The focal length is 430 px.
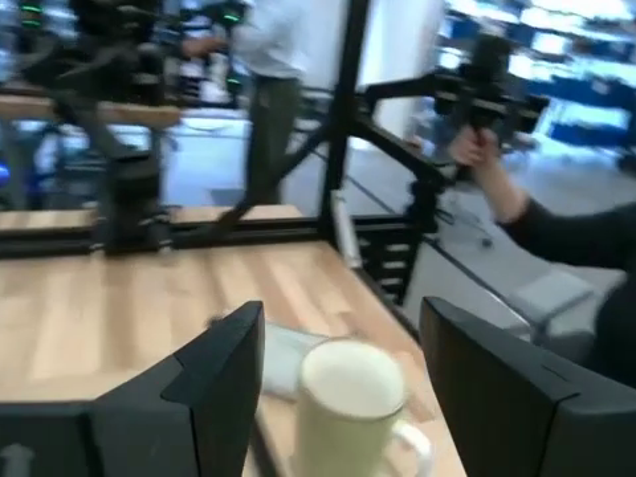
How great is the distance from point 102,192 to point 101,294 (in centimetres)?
16.6

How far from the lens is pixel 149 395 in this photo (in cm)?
5.9

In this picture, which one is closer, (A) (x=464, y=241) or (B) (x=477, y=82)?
(B) (x=477, y=82)

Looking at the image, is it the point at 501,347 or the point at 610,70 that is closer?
the point at 501,347

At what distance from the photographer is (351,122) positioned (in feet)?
2.533

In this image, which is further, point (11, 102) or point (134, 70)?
point (11, 102)

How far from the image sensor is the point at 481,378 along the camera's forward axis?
77mm

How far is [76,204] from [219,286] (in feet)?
6.041

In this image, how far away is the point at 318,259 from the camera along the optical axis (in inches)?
31.84

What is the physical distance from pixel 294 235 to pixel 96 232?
1.182ft

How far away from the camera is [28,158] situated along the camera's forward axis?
196.9 cm

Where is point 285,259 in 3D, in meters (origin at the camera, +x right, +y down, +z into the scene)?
(-0.060, 0.038, 0.790)

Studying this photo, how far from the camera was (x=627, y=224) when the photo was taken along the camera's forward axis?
0.745m

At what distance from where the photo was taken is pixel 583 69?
4.356 metres

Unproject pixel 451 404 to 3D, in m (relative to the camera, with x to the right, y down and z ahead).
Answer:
(0.028, 0.035, 0.090)

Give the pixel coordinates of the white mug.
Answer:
(351, 395)

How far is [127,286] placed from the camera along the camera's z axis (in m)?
0.637

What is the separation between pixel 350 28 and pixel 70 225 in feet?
1.917

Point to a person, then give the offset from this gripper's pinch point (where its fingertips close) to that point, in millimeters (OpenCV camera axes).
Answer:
(615, 252), offset (510, 4, 650)
